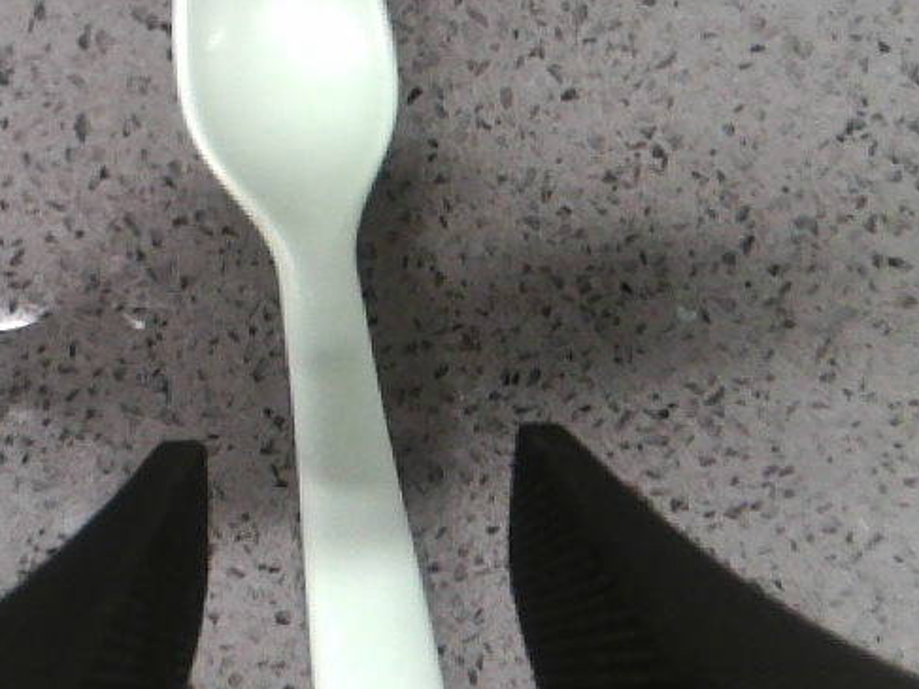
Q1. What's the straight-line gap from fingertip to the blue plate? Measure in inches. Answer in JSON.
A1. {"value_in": null}

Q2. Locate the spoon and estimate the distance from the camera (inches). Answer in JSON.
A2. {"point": [293, 57], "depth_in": 5.4}

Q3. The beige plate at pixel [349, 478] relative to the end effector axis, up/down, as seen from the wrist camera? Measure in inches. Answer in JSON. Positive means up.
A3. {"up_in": null}

